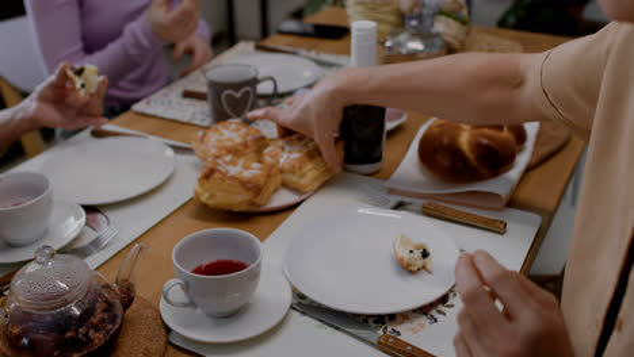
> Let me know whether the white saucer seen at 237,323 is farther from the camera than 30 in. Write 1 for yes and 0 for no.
1
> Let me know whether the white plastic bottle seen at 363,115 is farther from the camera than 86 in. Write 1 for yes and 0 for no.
0
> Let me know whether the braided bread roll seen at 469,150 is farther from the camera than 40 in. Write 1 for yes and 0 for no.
1
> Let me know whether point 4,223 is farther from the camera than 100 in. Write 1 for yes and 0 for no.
0
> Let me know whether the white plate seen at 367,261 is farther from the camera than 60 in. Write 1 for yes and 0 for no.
0
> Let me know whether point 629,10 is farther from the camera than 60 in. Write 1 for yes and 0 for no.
0
